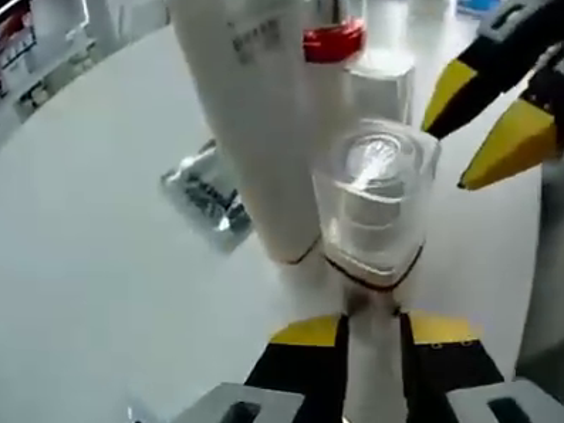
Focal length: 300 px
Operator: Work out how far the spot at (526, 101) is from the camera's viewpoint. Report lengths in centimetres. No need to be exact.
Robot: 9 cm
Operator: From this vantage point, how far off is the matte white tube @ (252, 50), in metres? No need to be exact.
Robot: 0.08 m
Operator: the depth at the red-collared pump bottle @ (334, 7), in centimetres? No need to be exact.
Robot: 11 cm
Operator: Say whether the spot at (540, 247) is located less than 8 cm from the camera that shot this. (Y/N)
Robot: N
